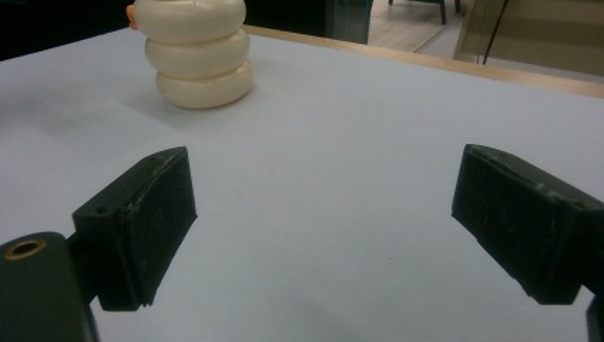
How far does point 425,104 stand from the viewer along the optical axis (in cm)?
30.7

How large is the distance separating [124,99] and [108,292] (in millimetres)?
332

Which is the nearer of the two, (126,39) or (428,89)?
(428,89)

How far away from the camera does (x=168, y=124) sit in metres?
0.296

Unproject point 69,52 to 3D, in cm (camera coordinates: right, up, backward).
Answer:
(-36.2, 18.5, -47.9)

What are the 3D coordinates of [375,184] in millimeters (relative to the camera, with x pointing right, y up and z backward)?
(53, -10, -220)

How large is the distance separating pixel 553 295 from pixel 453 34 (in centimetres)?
322.9

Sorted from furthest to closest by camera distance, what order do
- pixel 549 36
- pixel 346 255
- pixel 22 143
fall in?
1. pixel 549 36
2. pixel 22 143
3. pixel 346 255

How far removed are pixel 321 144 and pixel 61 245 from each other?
0.213m

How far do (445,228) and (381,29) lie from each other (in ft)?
10.386

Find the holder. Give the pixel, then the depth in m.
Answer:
(200,60), 0.281 m

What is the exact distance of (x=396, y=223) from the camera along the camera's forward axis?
0.192 metres

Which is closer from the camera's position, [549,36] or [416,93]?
[416,93]

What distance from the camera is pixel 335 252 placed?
17.8cm

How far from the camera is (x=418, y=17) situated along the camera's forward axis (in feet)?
10.505

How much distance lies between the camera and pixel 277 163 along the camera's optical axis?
0.244 meters

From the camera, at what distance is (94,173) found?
24.2cm

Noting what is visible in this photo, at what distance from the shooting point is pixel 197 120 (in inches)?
11.84
